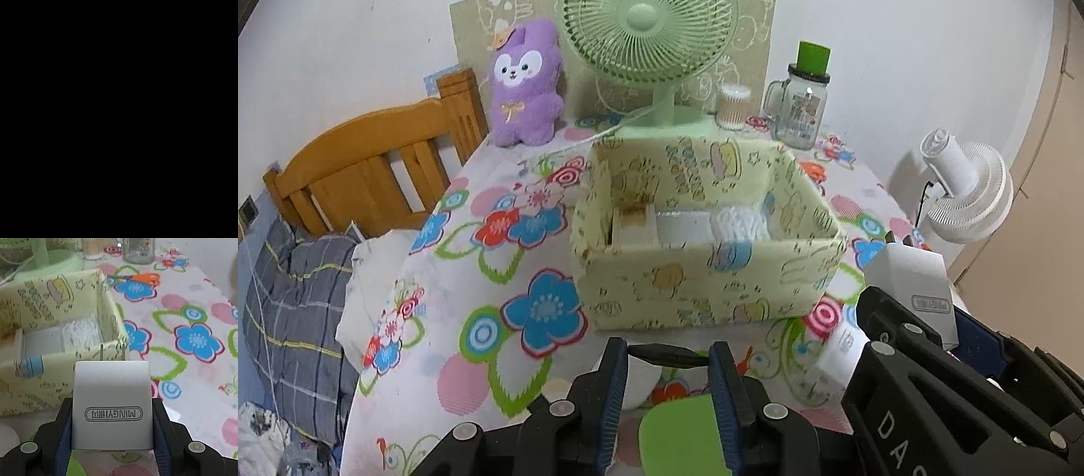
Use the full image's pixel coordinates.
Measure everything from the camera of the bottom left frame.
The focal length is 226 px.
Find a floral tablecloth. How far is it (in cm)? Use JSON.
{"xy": [205, 375], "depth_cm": 29.4}
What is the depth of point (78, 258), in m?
0.517
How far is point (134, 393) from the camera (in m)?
0.107
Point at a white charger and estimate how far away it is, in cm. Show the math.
Location: (112, 404)
Endpoints: (73, 406), (151, 406)
Apparent size = 151 - 73 = 78 px
Real size: about 3.7 cm
Distance = focal length * real size / apparent size = 226 * 3.7 / 78 = 10.7 cm
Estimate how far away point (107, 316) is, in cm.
26.2
